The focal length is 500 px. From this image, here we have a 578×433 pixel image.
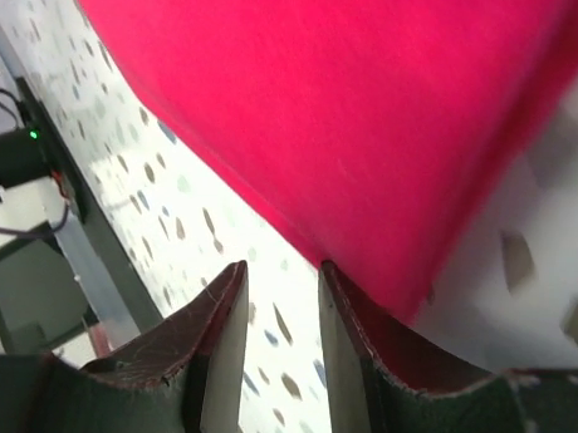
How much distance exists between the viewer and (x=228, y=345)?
0.10 metres

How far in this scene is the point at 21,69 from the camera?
23.37 inches

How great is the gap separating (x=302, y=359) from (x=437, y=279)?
0.334 ft

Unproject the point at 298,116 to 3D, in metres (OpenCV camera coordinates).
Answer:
(0.002, -0.023, 0.114)

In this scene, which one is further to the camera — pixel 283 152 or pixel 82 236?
pixel 82 236

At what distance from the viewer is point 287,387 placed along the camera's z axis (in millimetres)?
229

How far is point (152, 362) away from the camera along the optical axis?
2.97 inches

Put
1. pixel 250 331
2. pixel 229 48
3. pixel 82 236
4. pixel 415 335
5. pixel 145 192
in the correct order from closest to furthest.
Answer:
pixel 415 335, pixel 229 48, pixel 250 331, pixel 145 192, pixel 82 236

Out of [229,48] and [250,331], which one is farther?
[250,331]

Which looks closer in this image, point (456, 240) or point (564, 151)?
point (564, 151)

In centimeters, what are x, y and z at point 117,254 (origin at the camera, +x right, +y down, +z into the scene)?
(-17.0, 3.7, 48.8)

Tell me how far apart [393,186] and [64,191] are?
560mm

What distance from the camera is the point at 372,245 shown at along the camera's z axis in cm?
11.4

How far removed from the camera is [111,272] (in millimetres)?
541

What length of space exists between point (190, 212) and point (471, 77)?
7.64 inches

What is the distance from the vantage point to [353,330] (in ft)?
0.30

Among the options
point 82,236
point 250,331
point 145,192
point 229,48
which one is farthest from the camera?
point 82,236

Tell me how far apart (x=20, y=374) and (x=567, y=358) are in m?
0.09

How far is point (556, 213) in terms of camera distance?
0.08m

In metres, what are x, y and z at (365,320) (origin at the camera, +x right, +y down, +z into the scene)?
(0.015, 0.020, 0.097)

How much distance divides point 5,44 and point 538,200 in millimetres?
714

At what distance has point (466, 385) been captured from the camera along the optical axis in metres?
0.04
